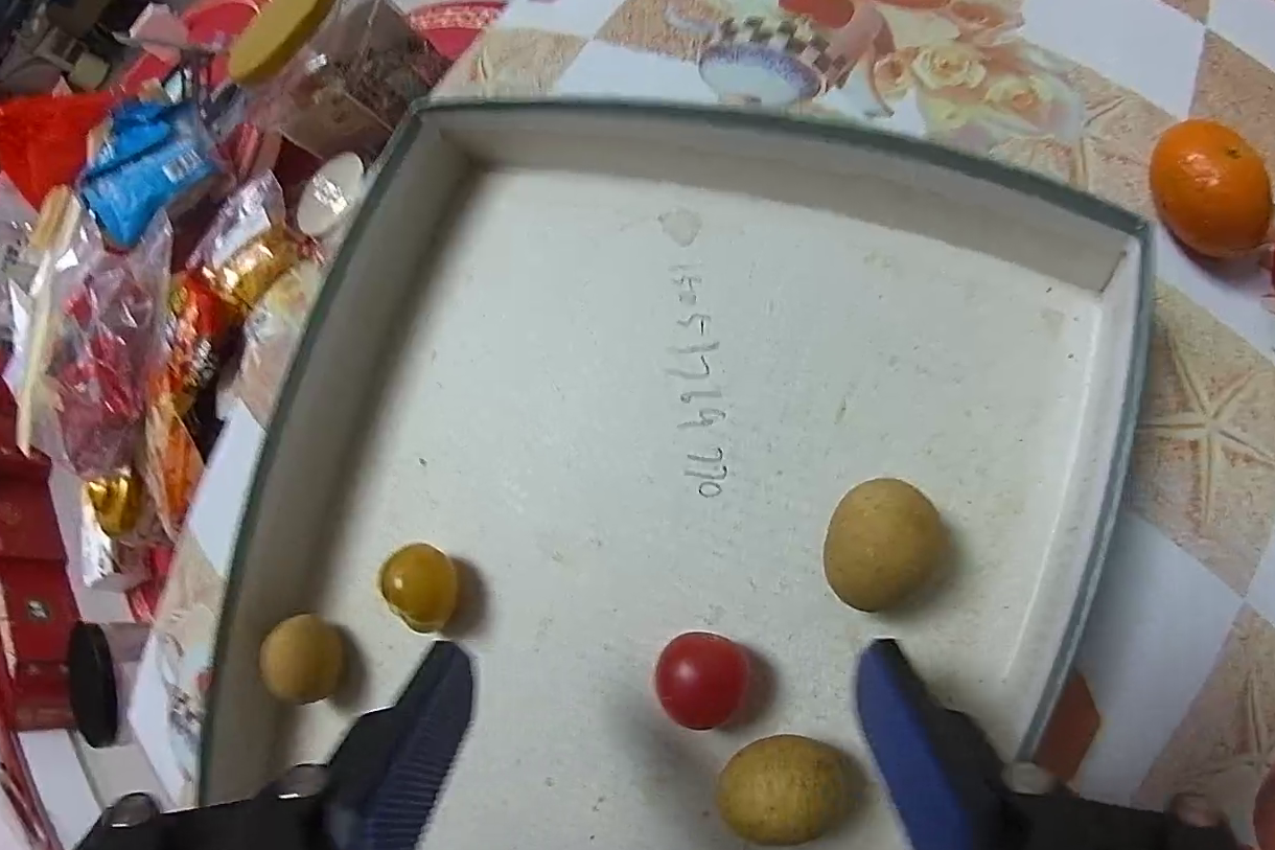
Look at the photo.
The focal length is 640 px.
Q1. From the camera's view, does the shallow white tray at column 1111, row 357 sit to the right or to the left of the red tomato at column 700, row 680?
A1. right

Q2. Down or up in the picture: which way must the shallow white tray at column 1111, row 357 go to end up at the red tomato at column 700, row 680?
A2. down

Q3. Looking at this image, is the red tomato at column 700, row 680 too wide for a gripper whose fingers open to 0.4 inches?
A3. yes

